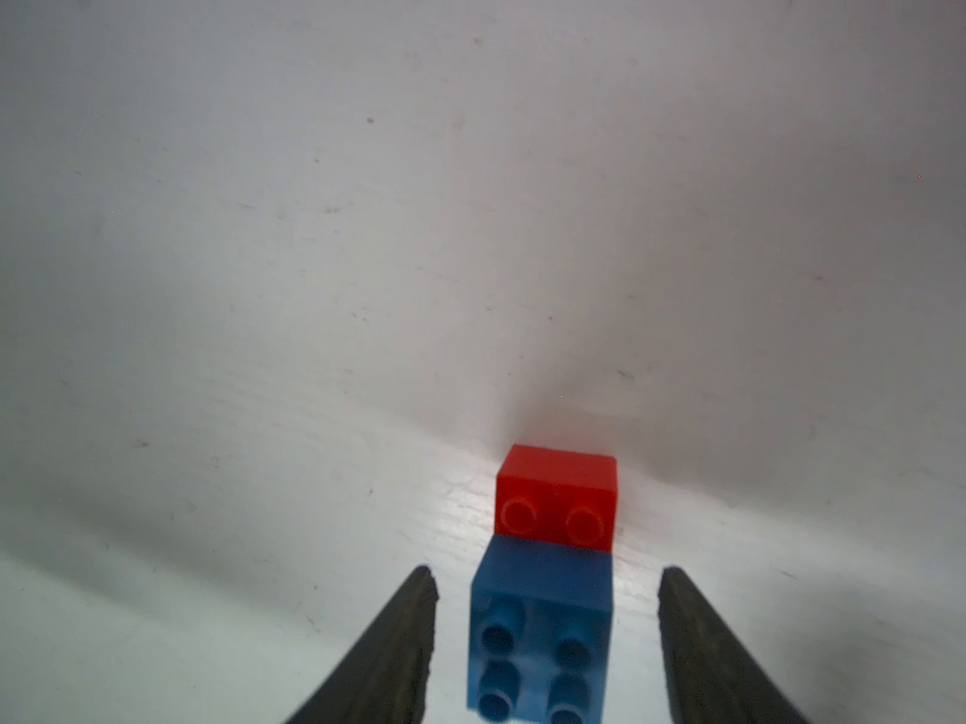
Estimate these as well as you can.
What translation, sideways and vertical only, points the jaws at the red brick @ (553, 494)? Use a full sentence.
Before approaching the red brick @ (553, 494), the arm must first move 3 mm right and 15 mm up.
Tell me how much farther the gripper must advance to line up with the red brick @ (553, 494). Use a full sentence.
Looking down the gripper's axis, the fingertips are behind the red brick @ (553, 494) by 14 mm.
how much the gripper must go left-right, up-down and front-back for touching the dark blue brick @ (541, 627)? Use a full sentence.
The arm brings its fingertips to the dark blue brick @ (541, 627) by translating the gripper 1 mm right, 0 mm down and 8 mm back.
